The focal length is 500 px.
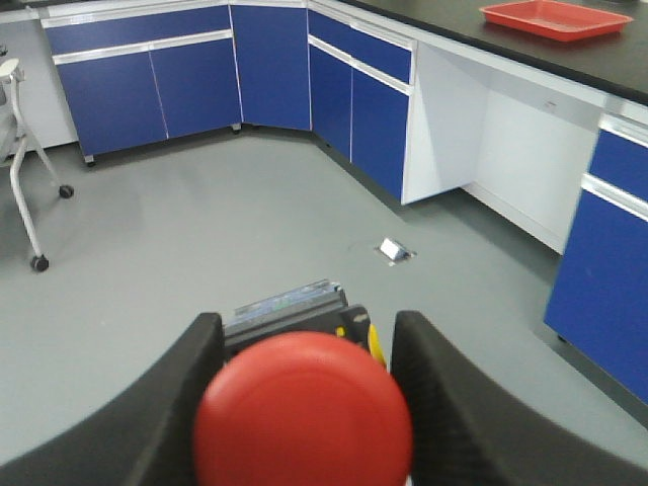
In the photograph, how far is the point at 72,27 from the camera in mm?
2050

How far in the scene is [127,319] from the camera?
1.536 m

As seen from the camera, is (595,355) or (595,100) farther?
(595,355)

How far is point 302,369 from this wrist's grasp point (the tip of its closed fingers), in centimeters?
3.8

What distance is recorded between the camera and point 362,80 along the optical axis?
6.288 feet

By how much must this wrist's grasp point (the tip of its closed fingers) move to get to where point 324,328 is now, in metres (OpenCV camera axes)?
(0.005, 0.017, 0.095)

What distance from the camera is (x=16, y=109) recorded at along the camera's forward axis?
70.86 inches

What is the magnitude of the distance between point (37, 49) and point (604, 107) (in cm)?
227.3

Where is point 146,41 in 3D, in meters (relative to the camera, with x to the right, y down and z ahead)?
(-0.728, -0.784, 2.200)

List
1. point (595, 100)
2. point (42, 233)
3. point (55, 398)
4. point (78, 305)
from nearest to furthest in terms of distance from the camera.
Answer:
point (595, 100) → point (55, 398) → point (78, 305) → point (42, 233)

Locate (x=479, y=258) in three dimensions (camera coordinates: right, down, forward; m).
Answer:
(0.569, 0.131, 1.718)

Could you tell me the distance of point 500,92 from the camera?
5.713 feet

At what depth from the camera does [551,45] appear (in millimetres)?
1204

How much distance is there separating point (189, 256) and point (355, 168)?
874 mm

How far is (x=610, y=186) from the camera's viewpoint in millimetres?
1084

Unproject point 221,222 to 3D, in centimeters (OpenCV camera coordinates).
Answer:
(-36.0, 0.7, 196.1)

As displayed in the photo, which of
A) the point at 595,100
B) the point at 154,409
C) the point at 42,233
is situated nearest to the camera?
the point at 154,409

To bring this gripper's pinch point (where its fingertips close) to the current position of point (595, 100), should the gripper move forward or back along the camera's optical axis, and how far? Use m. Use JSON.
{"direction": "forward", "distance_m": 0.925}

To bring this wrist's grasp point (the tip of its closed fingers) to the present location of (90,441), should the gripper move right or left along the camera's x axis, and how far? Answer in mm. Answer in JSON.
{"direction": "left", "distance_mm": 30}

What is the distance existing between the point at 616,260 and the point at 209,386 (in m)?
1.238

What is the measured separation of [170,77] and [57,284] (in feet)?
3.605

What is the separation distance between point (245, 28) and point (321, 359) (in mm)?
2429

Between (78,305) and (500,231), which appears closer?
(78,305)

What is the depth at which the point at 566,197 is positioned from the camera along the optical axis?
1.609 meters

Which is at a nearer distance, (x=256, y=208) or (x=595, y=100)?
(x=595, y=100)

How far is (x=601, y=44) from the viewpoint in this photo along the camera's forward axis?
1.187 metres

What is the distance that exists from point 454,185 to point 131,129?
1.492 m
